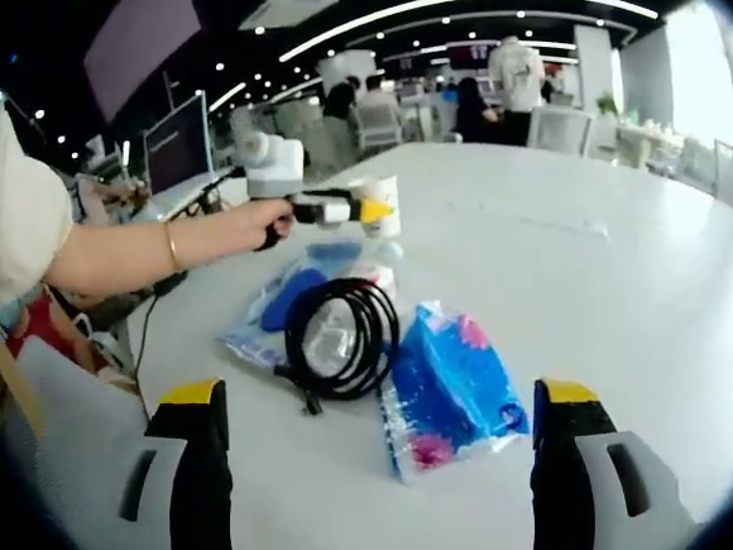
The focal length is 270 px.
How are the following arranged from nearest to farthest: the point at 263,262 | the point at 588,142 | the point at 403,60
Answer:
the point at 263,262 → the point at 588,142 → the point at 403,60

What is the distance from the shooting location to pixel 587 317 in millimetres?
207

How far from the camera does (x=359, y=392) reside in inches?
8.14

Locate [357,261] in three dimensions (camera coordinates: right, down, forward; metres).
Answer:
(-0.012, -0.018, 0.351)

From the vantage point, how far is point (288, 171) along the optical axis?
0.875ft

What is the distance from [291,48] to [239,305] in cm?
552.9

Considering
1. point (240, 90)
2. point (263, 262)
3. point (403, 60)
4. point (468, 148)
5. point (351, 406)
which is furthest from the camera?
point (240, 90)

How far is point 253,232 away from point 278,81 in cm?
554.2

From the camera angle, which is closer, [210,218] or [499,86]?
[210,218]

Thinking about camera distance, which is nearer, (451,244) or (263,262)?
(451,244)

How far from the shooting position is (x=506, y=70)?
1586 mm

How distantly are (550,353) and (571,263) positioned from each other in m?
0.15

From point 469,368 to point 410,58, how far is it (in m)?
3.57

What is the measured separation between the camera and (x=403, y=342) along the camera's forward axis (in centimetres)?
22.7

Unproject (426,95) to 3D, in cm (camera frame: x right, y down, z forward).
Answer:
(76.6, -235.4, 288.7)

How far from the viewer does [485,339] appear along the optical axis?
21.4 centimetres

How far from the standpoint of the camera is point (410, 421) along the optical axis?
0.589 feet

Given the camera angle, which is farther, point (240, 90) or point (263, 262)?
point (240, 90)

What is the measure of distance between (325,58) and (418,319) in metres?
5.57

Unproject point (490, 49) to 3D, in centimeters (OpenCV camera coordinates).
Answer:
(130.4, -240.6, 187.0)

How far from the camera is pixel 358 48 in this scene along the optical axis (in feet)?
12.54

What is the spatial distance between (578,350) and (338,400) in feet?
0.74

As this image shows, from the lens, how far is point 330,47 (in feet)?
12.16
